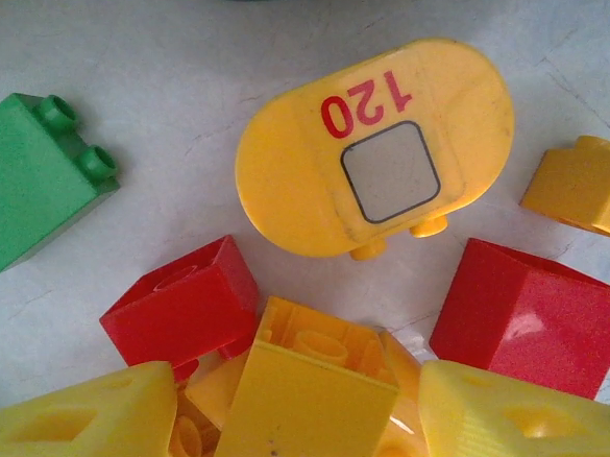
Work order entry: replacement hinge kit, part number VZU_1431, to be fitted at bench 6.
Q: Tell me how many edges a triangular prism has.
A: Nine edges
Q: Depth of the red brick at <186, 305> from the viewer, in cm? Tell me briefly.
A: Estimated at 9.5 cm.
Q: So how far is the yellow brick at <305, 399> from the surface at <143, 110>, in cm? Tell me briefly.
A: 8.8 cm or so.
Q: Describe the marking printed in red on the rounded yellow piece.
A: The number 120
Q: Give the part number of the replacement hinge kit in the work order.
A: The part number of the replacement hinge kit is VZU_1431.
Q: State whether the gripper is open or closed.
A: The gripper is open.
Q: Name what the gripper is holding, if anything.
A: Nothing appears to be held
